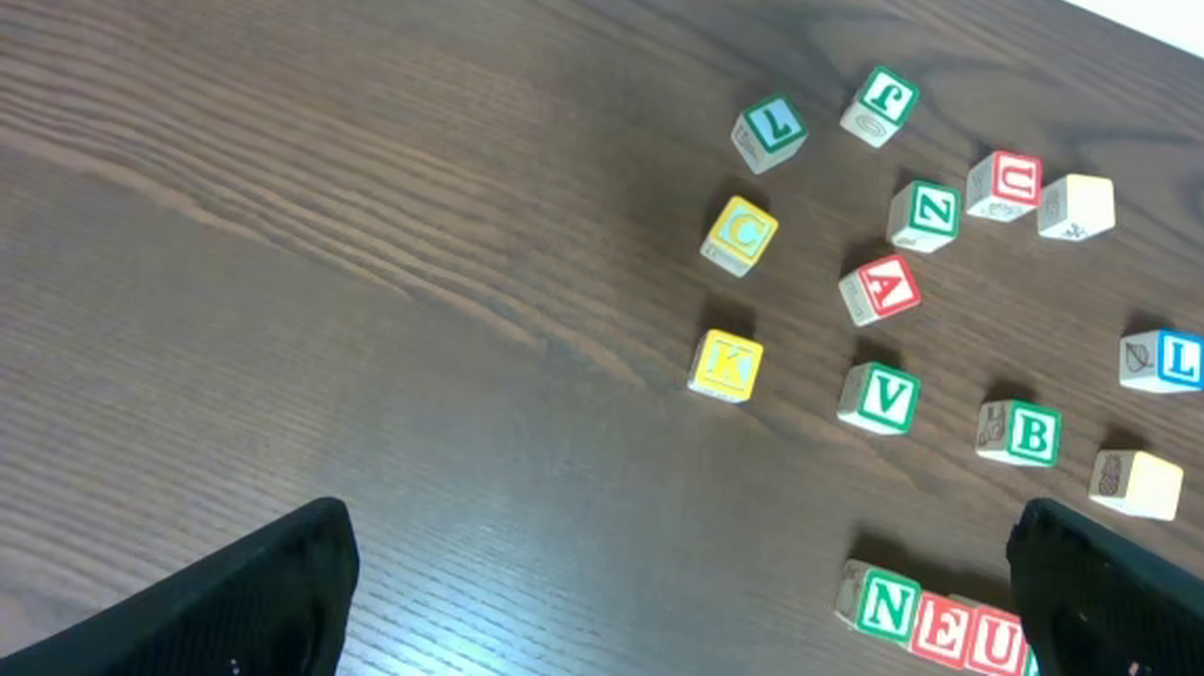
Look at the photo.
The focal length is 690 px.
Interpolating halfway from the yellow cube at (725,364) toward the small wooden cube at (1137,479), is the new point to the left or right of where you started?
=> right
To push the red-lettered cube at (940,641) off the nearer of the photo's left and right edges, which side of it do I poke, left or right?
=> left
